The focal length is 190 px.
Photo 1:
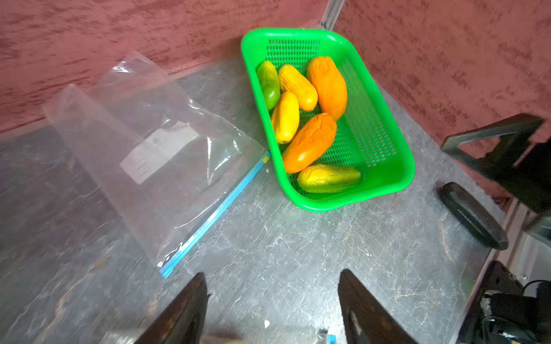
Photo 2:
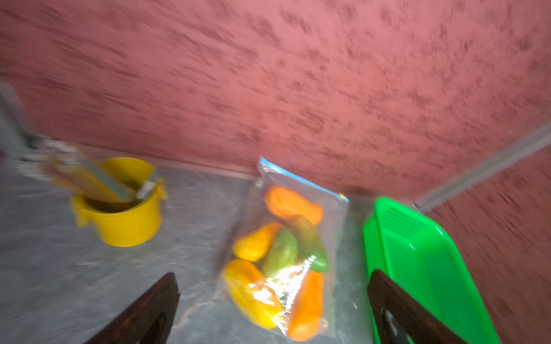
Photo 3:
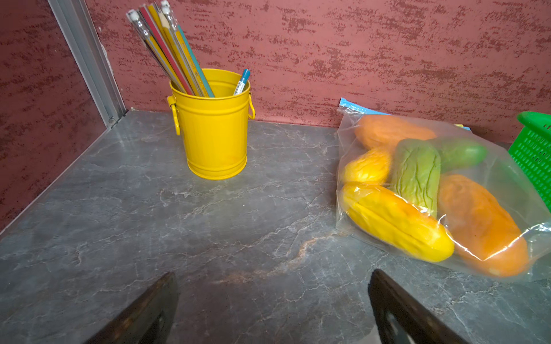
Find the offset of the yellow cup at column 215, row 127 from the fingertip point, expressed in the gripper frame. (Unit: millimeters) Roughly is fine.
69 mm to the left, then 27 mm up, then 164 mm forward
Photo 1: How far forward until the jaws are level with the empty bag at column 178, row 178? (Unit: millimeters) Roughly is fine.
244 mm
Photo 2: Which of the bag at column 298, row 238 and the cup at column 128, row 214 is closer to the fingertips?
the cup
